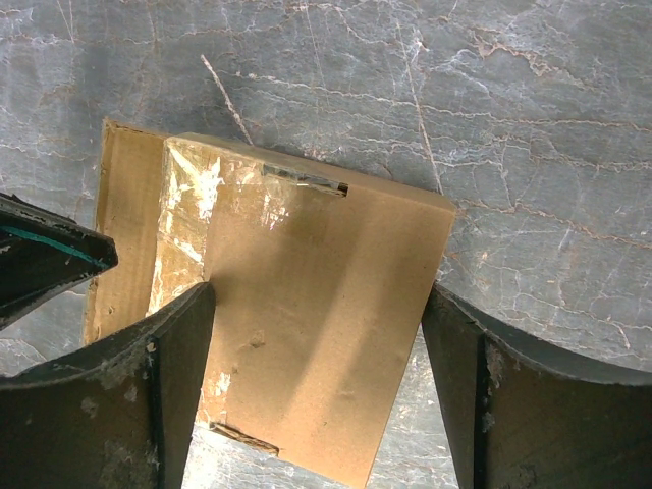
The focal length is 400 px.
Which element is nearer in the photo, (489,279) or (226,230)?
(226,230)

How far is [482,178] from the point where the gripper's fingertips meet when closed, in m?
0.09

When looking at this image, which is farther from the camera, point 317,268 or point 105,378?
point 317,268

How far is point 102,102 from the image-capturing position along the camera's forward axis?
21.0cm

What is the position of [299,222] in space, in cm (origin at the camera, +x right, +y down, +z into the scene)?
(-0.8, -0.8, 13.3)

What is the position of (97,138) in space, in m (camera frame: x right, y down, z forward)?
(-0.123, -0.058, 0.214)

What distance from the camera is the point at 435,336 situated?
0.432 feet

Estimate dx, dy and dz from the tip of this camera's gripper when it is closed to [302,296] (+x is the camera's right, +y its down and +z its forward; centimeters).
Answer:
(-0.5, 0.0, -1.0)

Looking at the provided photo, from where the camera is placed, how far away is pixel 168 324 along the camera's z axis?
0.10 metres

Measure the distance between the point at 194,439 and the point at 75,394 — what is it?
20.1cm

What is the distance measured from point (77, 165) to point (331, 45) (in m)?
0.15

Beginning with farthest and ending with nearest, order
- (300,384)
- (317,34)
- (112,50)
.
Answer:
(112,50) > (317,34) > (300,384)

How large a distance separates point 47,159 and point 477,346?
0.24 meters

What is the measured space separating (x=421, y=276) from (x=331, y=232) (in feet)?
0.11

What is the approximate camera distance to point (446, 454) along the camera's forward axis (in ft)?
0.67

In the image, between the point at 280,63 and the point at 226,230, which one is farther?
the point at 280,63

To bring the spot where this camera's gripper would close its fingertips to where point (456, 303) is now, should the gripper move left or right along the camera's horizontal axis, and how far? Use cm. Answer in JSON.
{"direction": "right", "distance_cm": 4.2}

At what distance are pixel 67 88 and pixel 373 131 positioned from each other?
16.7 centimetres

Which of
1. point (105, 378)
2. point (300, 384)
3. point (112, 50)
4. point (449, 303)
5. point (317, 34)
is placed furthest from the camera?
point (112, 50)

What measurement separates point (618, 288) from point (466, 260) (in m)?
0.07

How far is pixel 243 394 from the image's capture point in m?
0.15

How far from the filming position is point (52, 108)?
21.7 cm

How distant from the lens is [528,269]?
0.18m

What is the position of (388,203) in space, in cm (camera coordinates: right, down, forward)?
(2.0, -1.3, 12.5)

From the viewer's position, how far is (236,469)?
0.24 metres

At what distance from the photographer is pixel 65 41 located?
0.681ft

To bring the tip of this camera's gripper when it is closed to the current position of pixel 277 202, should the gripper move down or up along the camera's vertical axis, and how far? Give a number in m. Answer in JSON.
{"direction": "up", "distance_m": 0.033}
